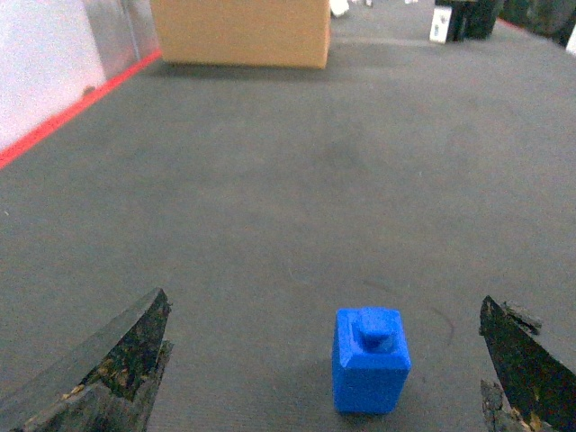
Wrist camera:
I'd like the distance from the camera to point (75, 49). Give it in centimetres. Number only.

79

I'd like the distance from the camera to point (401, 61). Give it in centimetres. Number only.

105

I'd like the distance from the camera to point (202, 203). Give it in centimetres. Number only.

49

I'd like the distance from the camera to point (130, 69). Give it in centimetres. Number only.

98

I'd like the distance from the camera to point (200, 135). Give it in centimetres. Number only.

65

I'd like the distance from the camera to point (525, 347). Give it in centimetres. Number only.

8

